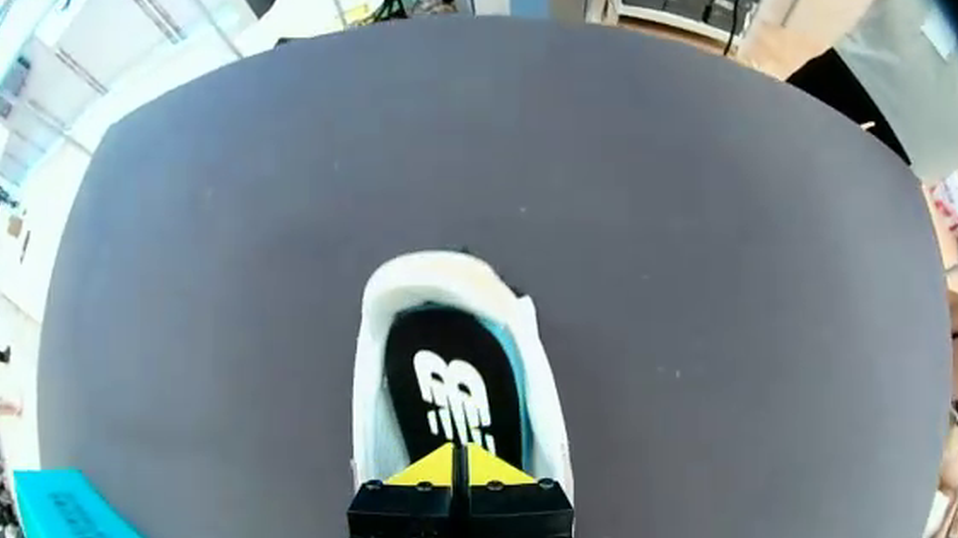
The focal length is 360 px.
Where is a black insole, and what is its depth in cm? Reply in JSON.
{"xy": [448, 366], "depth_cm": 14.5}
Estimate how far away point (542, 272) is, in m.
0.237
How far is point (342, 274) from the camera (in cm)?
25.5
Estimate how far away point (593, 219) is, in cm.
24.1
